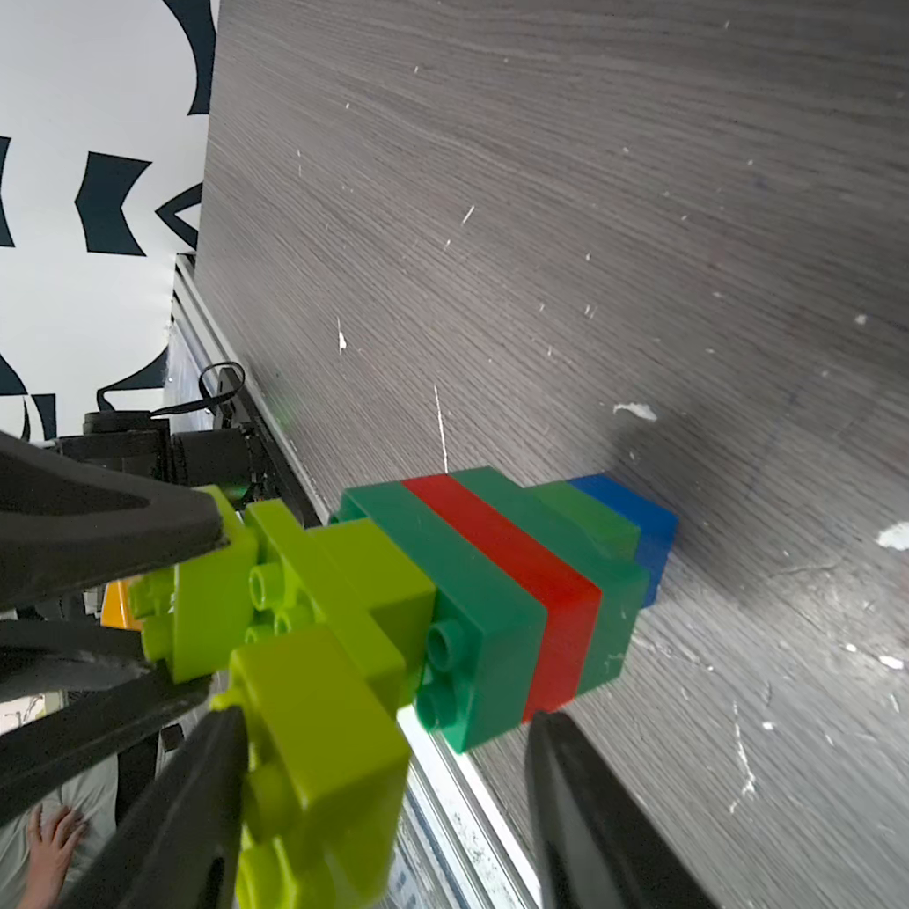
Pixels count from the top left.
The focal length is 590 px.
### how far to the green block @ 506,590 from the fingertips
2.0 in

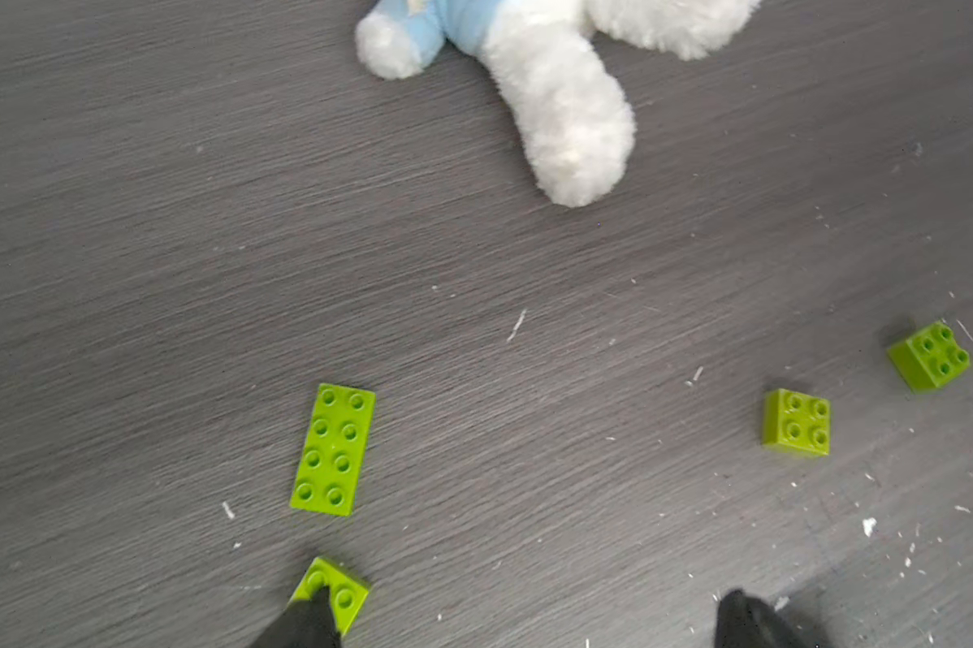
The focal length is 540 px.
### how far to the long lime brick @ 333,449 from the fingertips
8.9 in

